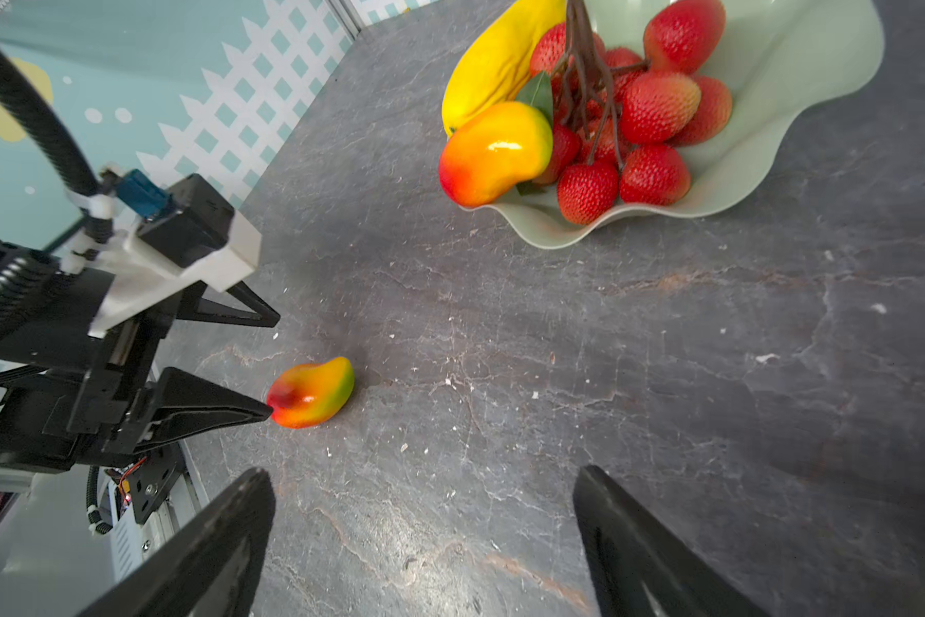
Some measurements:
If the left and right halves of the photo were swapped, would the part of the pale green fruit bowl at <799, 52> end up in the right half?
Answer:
no
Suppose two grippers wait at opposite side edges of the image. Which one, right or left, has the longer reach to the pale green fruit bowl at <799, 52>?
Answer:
left
